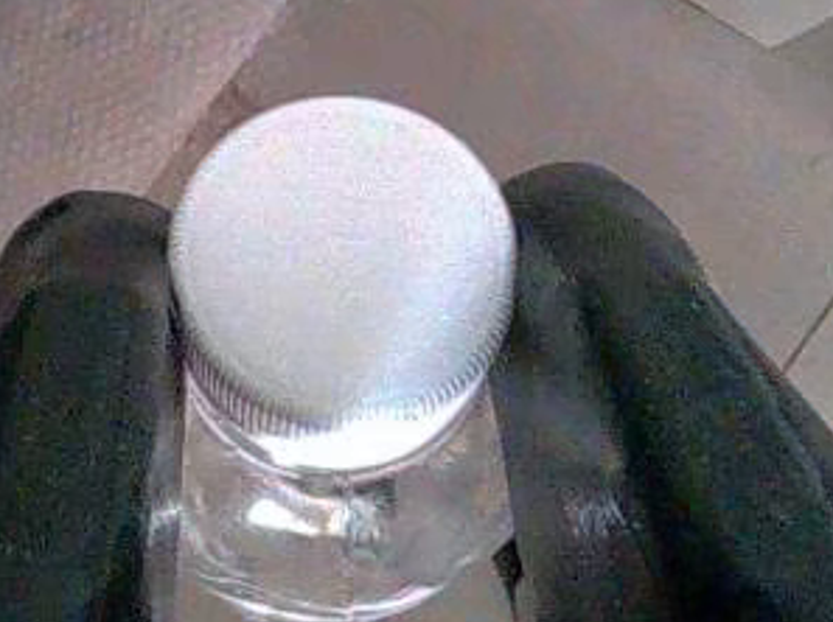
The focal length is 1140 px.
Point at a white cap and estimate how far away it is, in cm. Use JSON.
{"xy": [343, 236], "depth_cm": 8.7}
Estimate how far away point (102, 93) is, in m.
0.70
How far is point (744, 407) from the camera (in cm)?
6.4
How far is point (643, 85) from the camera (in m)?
0.65
